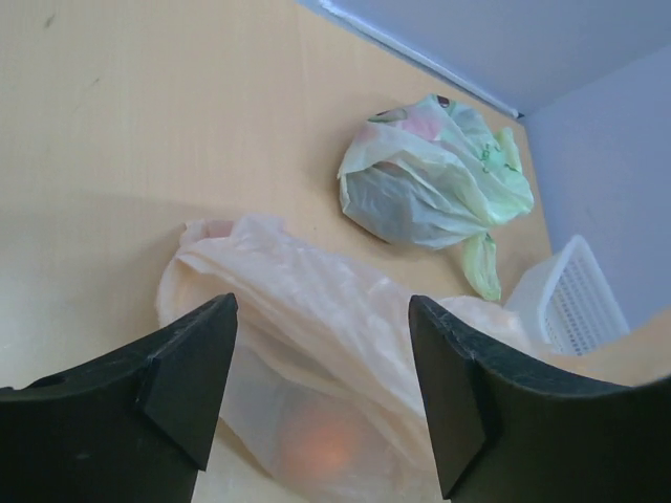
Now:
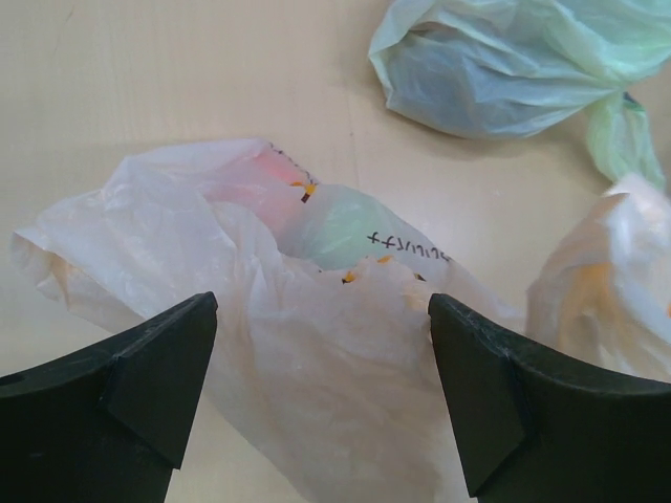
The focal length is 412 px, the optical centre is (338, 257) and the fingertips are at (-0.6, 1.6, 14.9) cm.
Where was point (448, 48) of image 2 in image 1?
[399, 182]
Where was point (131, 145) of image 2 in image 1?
[139, 201]
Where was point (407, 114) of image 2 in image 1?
[356, 220]
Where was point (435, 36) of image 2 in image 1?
[388, 171]
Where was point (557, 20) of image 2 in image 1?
[465, 181]
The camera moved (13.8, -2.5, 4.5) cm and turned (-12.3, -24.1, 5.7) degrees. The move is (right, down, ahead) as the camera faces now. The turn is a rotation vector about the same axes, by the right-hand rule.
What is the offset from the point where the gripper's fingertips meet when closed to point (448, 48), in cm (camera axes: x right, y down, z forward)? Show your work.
In image 1: (399, 182)
Lens distortion: small
With the camera's turn undone = (399, 182) rotated by (12.3, 24.1, -5.7) degrees = (599, 44)
Parallax in x = 599 − 448 = 151 px
Pixels from centre = 599 − 338 = 261 px
Depth = (focal length × move right − pixels from centre × move ahead) ÷ parallax = (412 × 13.8 − 261 × 4.5) ÷ 151 = (5685.6 − 1174.5) ÷ 151 = 4511.1 ÷ 151 = 29.9 cm
Right of the camera ≈ 8.1 cm
Down from the camera ≈ -15.3 cm
From the fingertips = (right, down, depth) − fingertips = (8.1, -15.3, 29.9) − (-0.6, 1.6, 14.9) = (8.7, -16.9, 15.0) cm
Would closing now pinch that exact spot? no
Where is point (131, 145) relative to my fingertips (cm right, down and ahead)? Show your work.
In image 1: (139, 201)
Lens distortion: small
With the camera's turn undone = (139, 201) rotated by (12.3, 24.1, -5.7) degrees = (313, 128)
Parallax in x = 313 − 131 = 182 px
Pixels from centre = 313 − 338 = -25 px
Depth = (focal length × move right − pixels from centre × move ahead) ÷ parallax = (412 × 13.8 − (-25) × 4.5) ÷ 182 = (5685.6 − (-112.5)) ÷ 182 = 5798.1 ÷ 182 = 31.9 cm
Right of the camera ≈ -16.2 cm
Down from the camera ≈ -8.8 cm
From the fingertips = (right, down, depth) − fingertips = (-16.2, -8.8, 31.9) − (-0.6, 1.6, 14.9) = (-15.6, -10.4, 17.0) cm
Would closing now pinch that exact spot? no
